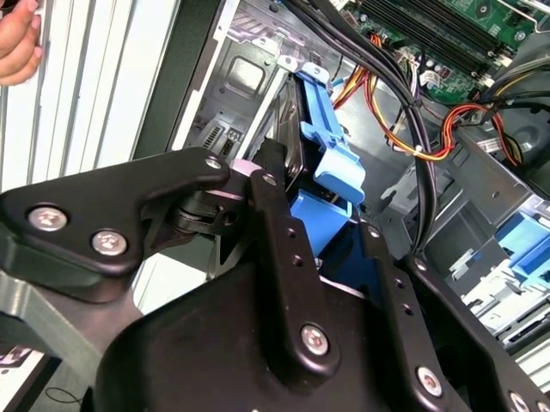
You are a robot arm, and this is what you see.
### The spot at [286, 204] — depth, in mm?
105 millimeters

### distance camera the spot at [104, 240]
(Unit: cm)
6.7 centimeters

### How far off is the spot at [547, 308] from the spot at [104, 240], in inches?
13.2 inches

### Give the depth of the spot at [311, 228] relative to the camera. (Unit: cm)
12.8 centimeters

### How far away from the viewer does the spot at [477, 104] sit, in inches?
12.2 inches

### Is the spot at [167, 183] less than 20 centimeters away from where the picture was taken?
yes

